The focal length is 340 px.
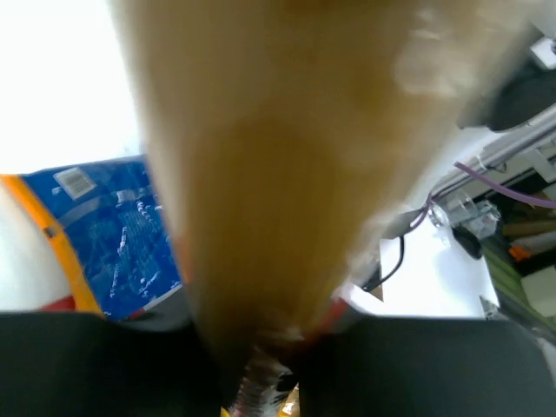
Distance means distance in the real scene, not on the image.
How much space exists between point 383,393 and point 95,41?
61.4 centimetres

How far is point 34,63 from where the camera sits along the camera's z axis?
0.424m

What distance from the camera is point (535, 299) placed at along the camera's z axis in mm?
2916

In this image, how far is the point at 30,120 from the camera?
0.384m

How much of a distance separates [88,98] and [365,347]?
508mm

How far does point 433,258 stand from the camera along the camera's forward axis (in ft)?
2.640

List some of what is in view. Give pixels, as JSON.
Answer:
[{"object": "blurred tan mass", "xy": [287, 155]}]

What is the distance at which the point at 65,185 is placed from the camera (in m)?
0.331

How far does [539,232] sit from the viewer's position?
312.5 cm

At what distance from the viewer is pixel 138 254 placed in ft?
1.083

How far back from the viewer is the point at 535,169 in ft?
7.748

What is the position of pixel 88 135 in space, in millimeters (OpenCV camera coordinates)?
(-235, -94, 419)

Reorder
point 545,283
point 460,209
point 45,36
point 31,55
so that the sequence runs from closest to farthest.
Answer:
point 31,55 → point 45,36 → point 460,209 → point 545,283

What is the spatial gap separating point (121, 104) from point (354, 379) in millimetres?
515

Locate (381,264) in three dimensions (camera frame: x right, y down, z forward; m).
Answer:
(0.196, 0.100, 0.642)

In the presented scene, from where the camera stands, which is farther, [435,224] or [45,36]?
[435,224]

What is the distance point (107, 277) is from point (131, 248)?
3.6cm

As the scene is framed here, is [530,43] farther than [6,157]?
No
